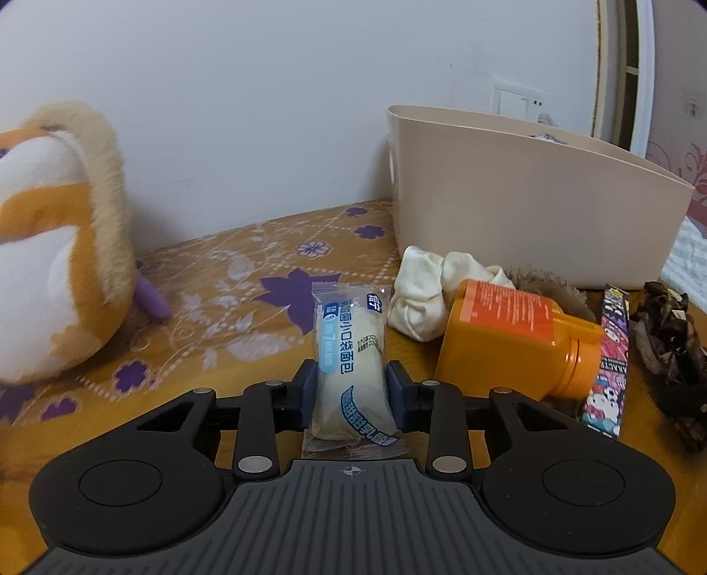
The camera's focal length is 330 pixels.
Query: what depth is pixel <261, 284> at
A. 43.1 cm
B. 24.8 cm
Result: B
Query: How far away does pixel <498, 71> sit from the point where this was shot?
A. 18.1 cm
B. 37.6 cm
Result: B
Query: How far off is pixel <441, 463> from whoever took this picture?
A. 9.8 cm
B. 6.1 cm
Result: B
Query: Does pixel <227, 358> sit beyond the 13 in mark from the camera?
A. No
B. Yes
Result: A
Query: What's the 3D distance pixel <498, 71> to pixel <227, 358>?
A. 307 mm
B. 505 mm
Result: B
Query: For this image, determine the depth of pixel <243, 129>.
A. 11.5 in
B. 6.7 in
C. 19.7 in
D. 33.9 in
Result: A
